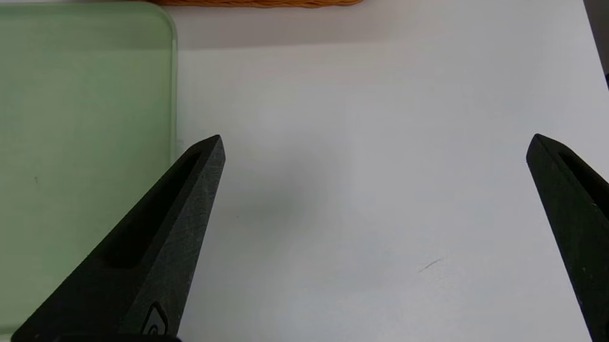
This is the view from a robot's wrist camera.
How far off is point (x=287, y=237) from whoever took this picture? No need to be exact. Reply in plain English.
About 320 millimeters from the camera.
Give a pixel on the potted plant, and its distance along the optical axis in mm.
This photo doesn't show any potted plant.
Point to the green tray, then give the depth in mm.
(x=37, y=156), 335 millimeters
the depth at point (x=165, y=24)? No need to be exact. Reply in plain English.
Approximately 367 millimeters.
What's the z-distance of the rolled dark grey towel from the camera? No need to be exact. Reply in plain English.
I can't see the rolled dark grey towel here.
